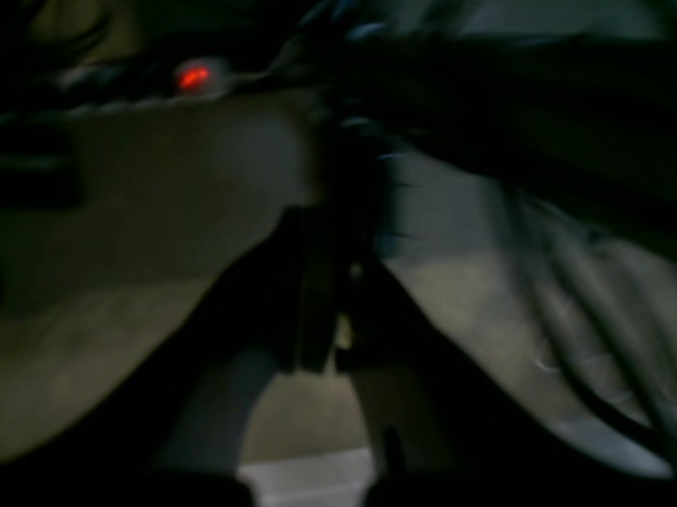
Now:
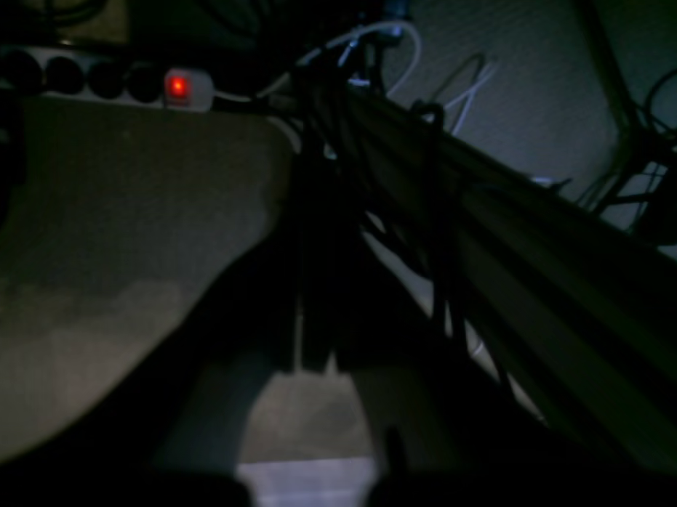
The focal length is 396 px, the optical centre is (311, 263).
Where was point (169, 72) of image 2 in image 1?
[180, 65]
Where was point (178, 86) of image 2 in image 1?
[198, 76]
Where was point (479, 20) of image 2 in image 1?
out of view
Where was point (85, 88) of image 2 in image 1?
[116, 98]
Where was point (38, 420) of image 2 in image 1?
hidden
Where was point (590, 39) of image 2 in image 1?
out of view
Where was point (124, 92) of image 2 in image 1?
[150, 93]
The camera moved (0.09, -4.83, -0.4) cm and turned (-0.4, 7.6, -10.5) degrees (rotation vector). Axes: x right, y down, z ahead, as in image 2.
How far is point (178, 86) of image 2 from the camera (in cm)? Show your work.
In image 1: (198, 76)
Lens distortion: small
Without the rotation = (198, 76) rotated by (0.4, -7.6, 10.5) degrees = (177, 41)
Disparity in y = 41 - 86 = -45 px
Pixels from centre = 41 - 263 = -222 px
Depth = (focal length × move down - pixels from centre × move ahead) / disparity = (396 × (-4.83) - (-222) × (-0.4)) / (-45) = (-1912.68 - 88.8) / (-45) = -2001.48 / (-45) = 44.5 cm
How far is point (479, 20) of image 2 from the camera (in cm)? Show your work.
In image 1: out of view, so can't triangulate
Depth by eye ≈ 53.9 cm
